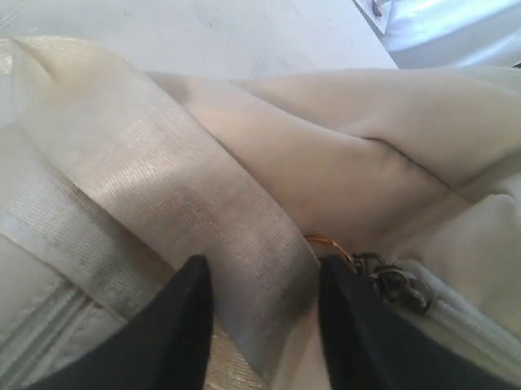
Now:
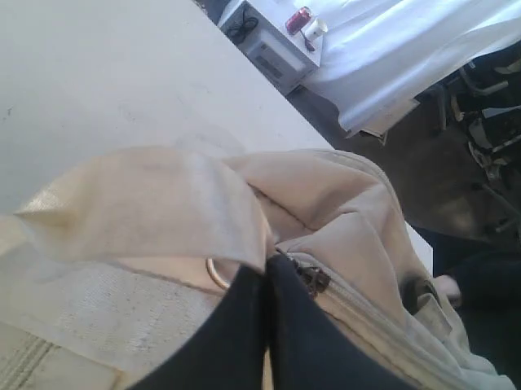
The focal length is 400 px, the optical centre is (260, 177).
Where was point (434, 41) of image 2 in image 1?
[518, 19]
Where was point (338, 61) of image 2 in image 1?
[405, 30]
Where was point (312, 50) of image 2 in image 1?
[379, 15]
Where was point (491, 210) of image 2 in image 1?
out of view
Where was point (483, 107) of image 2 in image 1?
out of view
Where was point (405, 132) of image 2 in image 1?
hidden
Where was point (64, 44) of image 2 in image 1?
out of view
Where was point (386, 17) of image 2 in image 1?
out of view
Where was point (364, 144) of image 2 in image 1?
hidden
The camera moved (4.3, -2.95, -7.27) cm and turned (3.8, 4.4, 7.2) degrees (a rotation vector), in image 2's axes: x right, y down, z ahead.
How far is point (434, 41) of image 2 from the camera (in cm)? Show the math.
In image 1: (518, 19)
Lens distortion: small
With the camera's turn undone = (518, 19) rotated by (-3.8, -4.4, -7.2) degrees = (452, 28)
Shift in x = 452 - 434 = 18 px
Pixels from centre = 452 - 260 = 192 px
Depth = (focal length * move right - pixels from centre * move ahead) / shift = (400 * 4.3 - 192 * (-7.27)) / 18 = (1720 - (-1395.84)) / 18 = 3115.84 / 18 = 173.1 cm
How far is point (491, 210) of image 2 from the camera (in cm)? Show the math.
In image 1: out of view, so can't triangulate
Depth by eye ≈ 317.4 cm
